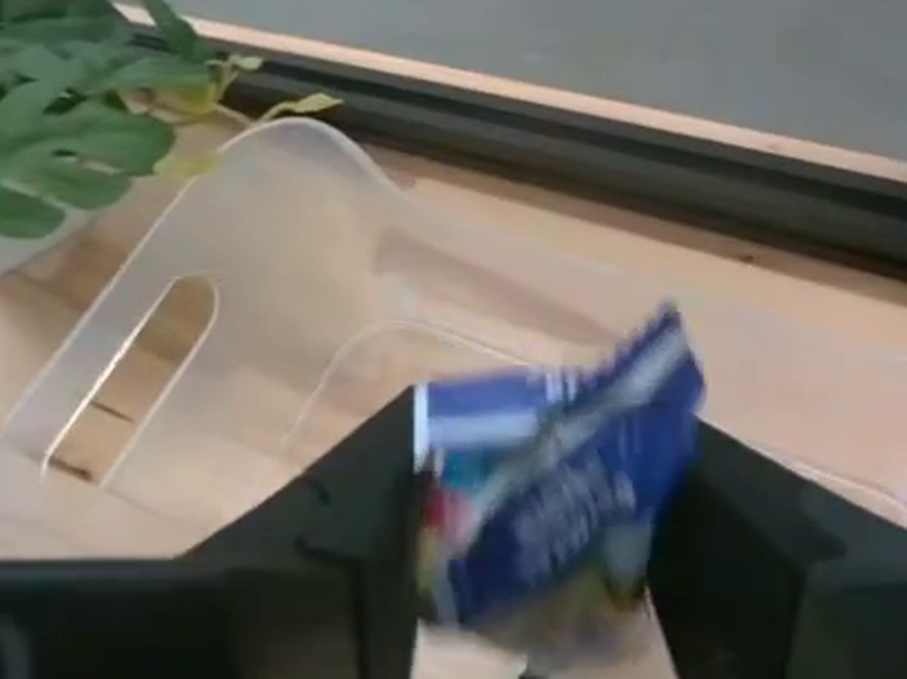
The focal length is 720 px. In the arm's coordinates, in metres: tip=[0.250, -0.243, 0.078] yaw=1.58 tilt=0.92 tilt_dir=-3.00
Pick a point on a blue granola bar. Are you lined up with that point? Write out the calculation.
Blue granola bar: at (556, 474)
Spot straight below the gripper: (558, 543)
Error right in the picture ≈ 0.005 m
Error up in the picture ≈ -0.019 m (measured parallel to the ground, though from here the point appears above the landing spot)
Picture right, in the arm's axes = (cos(yaw), sin(yaw)) = (cos(1.58), sin(1.58)) = (-0.009, 1.000)
Picture up, in the arm's axes = (-sin(yaw), cos(yaw)) = (-1.000, -0.009)
Move = error right * picture right + error up * picture up = 0.005 * (-0.009, 1.000) + (-0.019) * (-1.000, -0.009) = (0.019, 0.005) m
Target = tip + move = (0.250, -0.243) + (0.019, 0.005) = (0.269, -0.238) m
Distance to move = sqrt(0.019^2 + 0.005^2) = 0.01965 m
Lined up (within 0.02 m)? 0.01965 < 0.02, so yes
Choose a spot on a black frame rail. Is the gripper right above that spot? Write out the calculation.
Black frame rail: at (678, 151)
Spot straight below the gripper: (558, 543)
Error right in the picture ≈ 0.047 m
Error up in the picture ≈ 0.118 m
Picture right, in the arm's axes = (cos(yaw), sin(yaw)) = (cos(1.58), sin(1.58)) = (-0.009, 1.000)
Picture up, in the arm's axes = (-sin(yaw), cos(yaw)) = (-1.000, -0.009)
Move = error right * picture right + error up * picture up = 0.047 * (-0.009, 1.000) + 0.118 * (-1.000, -0.009) = (-0.118, 0.046) m
Target = tip + move = (0.250, -0.243) + (-0.118, 0.046) = (0.132, -0.197) m
Distance to move = sqrt((-0.118)^2 + 0.046^2) = 0.127 m
Lined up (within 0.02 m)? 0.127 >= 0.02, so no
